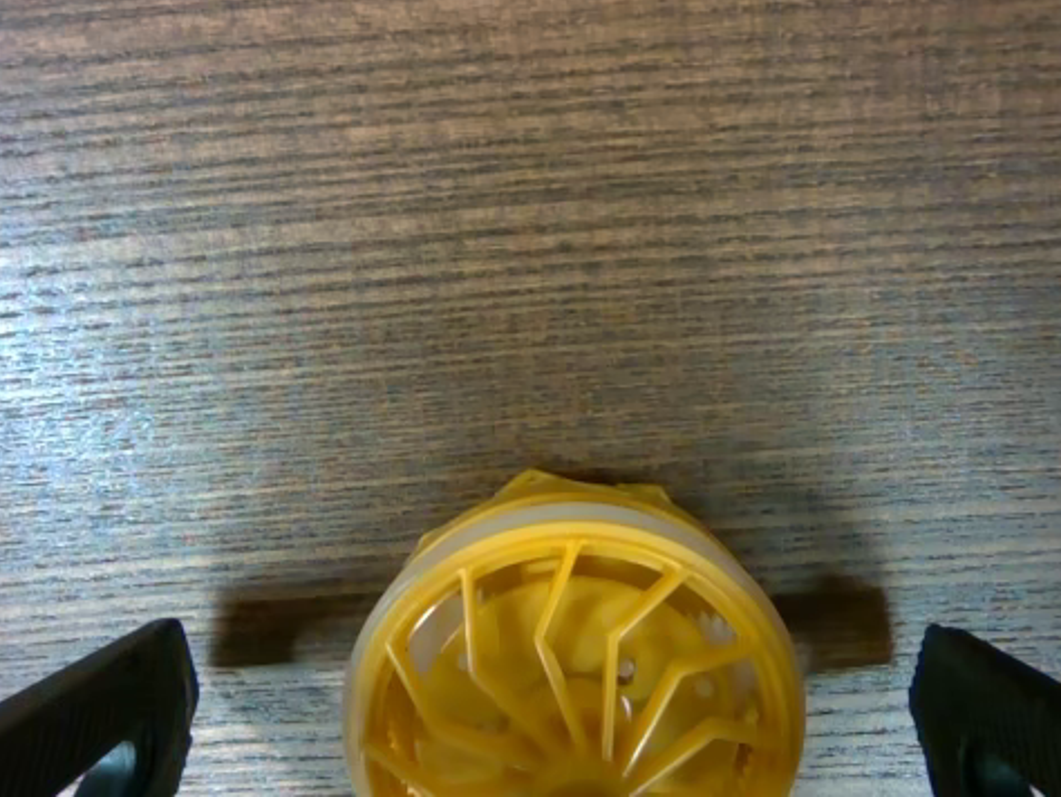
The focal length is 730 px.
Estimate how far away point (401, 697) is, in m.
0.082
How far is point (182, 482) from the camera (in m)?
0.102
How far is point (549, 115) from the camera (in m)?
0.097
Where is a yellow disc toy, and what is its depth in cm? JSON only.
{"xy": [574, 670], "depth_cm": 8.1}
